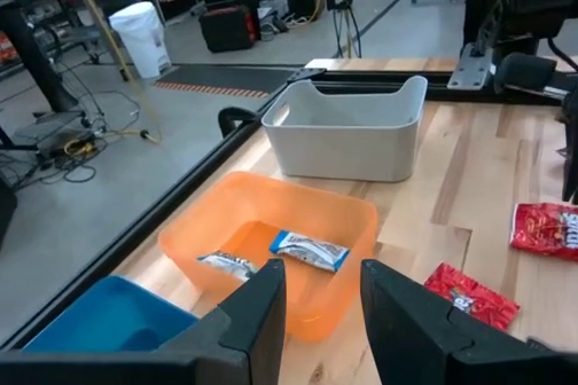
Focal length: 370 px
Input: In a per-half count of items, which half's total, left or right, does the red candy at pixel column 555, row 229 add to?
Output: right
Input: If you read the photo like a line of English text, does the red candy at pixel column 555, row 229 come after or before the middle?
Output: after
